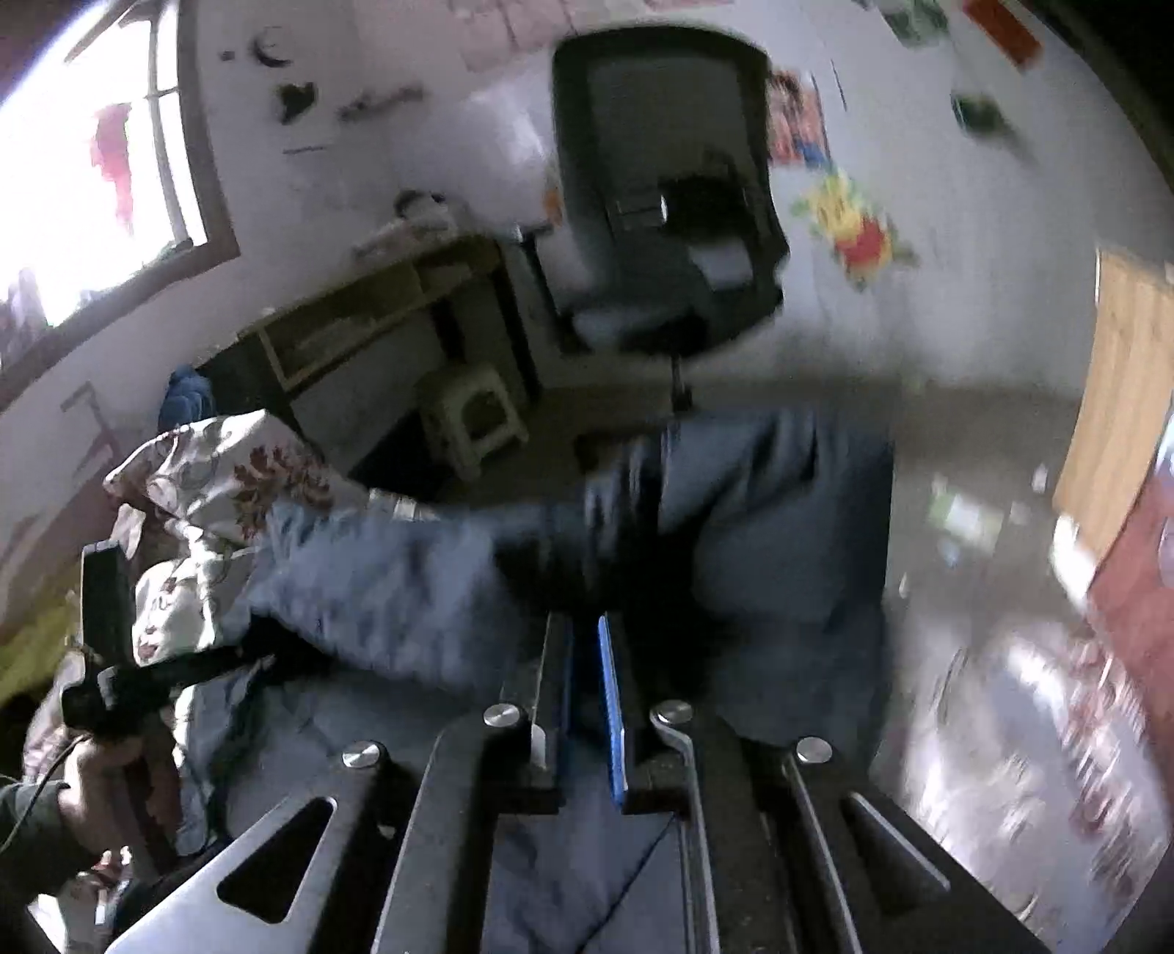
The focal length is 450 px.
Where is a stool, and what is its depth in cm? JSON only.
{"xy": [450, 392], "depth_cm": 130.3}
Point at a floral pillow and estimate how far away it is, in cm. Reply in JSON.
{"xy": [218, 475], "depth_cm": 45.0}
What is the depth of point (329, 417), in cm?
121.8
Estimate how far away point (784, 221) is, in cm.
114.2
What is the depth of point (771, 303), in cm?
69.5
